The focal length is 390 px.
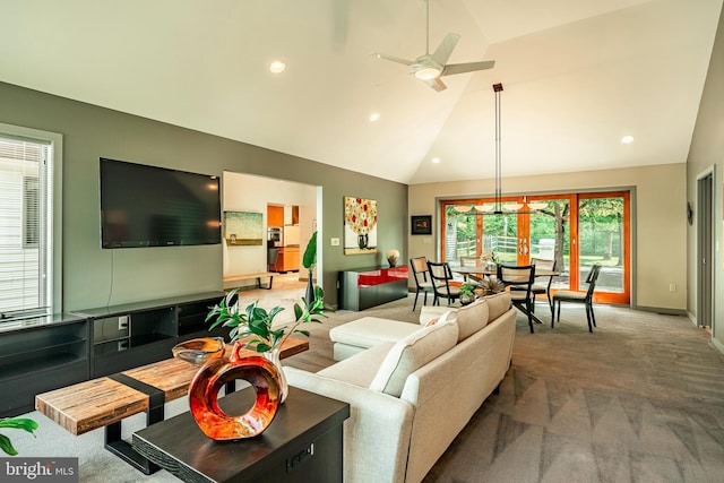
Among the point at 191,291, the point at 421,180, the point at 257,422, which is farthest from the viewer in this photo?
the point at 421,180

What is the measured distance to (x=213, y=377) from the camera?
1.43 m

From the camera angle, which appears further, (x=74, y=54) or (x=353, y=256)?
(x=353, y=256)

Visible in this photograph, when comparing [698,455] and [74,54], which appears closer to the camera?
[698,455]

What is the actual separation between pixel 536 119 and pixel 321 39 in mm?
4057

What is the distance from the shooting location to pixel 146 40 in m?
3.24

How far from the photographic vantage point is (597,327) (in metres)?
5.56

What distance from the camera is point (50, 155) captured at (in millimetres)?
3363

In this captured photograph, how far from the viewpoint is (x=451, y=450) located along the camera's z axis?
2.41 m

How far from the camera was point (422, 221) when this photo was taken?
9.01 meters

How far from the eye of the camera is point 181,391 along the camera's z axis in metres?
2.32

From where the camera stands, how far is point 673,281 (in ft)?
21.4

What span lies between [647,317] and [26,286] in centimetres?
798

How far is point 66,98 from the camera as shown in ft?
11.3

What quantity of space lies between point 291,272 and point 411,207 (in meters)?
4.32

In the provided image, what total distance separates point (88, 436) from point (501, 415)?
2847 mm

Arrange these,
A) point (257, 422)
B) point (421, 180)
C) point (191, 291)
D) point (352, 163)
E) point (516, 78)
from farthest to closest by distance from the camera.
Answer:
1. point (421, 180)
2. point (352, 163)
3. point (516, 78)
4. point (191, 291)
5. point (257, 422)

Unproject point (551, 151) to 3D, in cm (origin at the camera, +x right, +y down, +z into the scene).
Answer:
(339, -162, 701)

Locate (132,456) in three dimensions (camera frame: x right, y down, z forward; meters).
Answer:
(-1.36, 1.28, 2.33)

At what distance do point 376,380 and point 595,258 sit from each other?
695 cm

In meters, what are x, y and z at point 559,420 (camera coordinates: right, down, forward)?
(1.42, 1.28, 2.81)

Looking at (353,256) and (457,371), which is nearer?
(457,371)

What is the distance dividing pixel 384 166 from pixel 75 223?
529cm
